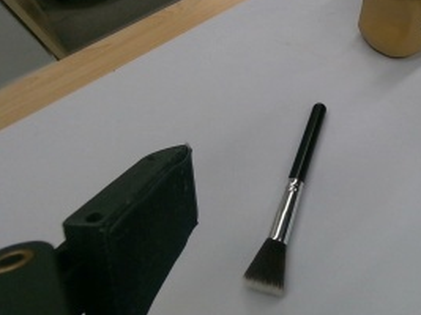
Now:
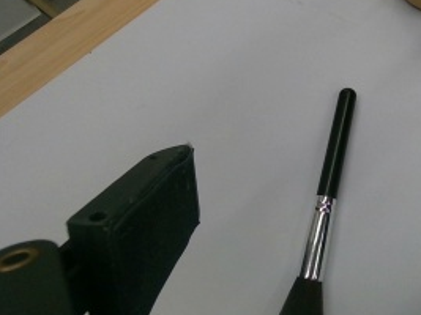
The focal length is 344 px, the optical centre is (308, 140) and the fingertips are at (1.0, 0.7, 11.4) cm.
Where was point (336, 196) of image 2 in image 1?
[304, 180]
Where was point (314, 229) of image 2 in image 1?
[283, 203]
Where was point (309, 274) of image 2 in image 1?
[276, 237]
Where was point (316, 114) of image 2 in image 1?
[293, 122]
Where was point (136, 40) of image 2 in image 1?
[152, 64]
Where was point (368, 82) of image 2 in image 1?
[336, 101]
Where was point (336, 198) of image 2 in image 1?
[304, 182]
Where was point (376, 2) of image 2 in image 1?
[347, 46]
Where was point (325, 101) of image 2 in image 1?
[301, 113]
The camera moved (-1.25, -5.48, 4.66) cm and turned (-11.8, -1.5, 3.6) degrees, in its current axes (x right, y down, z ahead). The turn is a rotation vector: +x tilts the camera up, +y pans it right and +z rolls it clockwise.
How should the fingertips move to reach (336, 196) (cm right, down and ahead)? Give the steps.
Same point in image 1: (304, 180)
Lens distortion: small
Without the rotation = (304, 180) rotated by (11.8, 1.5, -3.6) degrees = (313, 109)
Disparity in y = 109 - 196 = -87 px
Pixels from centre = 109 - 140 = -31 px
Depth = (focal length × move down - pixels from centre × move ahead) / disparity = (344 × (-5.48) - (-31) × 4.66) / (-87) = (-1885.12 - (-144.46)) / (-87) = -1740.66 / (-87) = 20.0 cm
Right of the camera = (x - centre x) × depth / focal length = (336 - 308) × 20.0 / 344 = 1.6 cm
Down from the camera = (y - centre y) × depth / focal length = (196 - 140) × 20.0 / 344 = 3.3 cm
Offset = (right, down, depth) - fingertips = (1.6, 3.3, 20.0) - (1.0, 0.7, 11.4) = (0.6, 2.6, 8.6) cm
Between the fingers? no
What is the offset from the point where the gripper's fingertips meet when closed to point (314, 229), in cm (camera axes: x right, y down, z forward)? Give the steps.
Same point in image 1: (283, 203)
Lens distortion: small
Without the rotation = (283, 203) rotated by (11.8, 1.5, -3.6) degrees = (294, 133)
Disparity in y = 133 - 229 = -96 px
Pixels from centre = 133 - 140 = -7 px
Depth = (focal length × move down - pixels from centre × move ahead) / disparity = (344 × (-5.48) - (-7) × 4.66) / (-96) = (-1885.12 - (-32.62)) / (-96) = -1852.5 / (-96) = 19.3 cm
Right of the camera = (x - centre x) × depth / focal length = (314 - 308) × 19.3 / 344 = 0.3 cm
Down from the camera = (y - centre y) × depth / focal length = (229 - 140) × 19.3 / 344 = 5.0 cm
Offset = (right, down, depth) - fingertips = (0.3, 5.0, 19.3) - (1.0, 0.7, 11.4) = (-0.7, 4.3, 7.9) cm
Between the fingers? no
